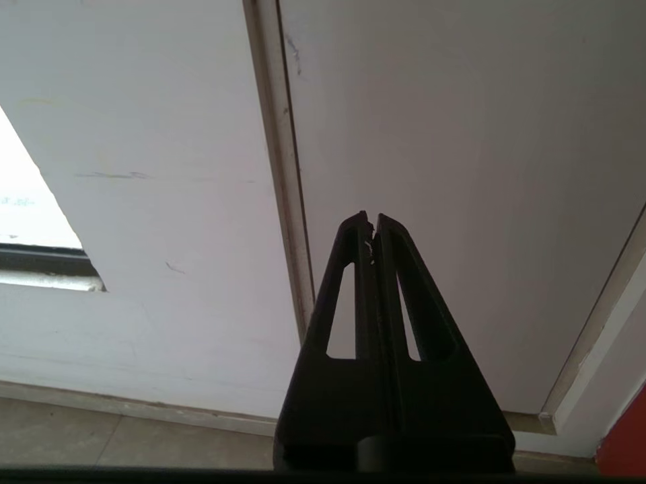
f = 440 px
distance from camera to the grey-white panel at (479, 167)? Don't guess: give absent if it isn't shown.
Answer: 62 centimeters.
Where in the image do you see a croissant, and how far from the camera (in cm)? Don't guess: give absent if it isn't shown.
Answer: absent
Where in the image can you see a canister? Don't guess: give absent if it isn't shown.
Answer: absent
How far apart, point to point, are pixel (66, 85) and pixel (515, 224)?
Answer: 67 centimeters.
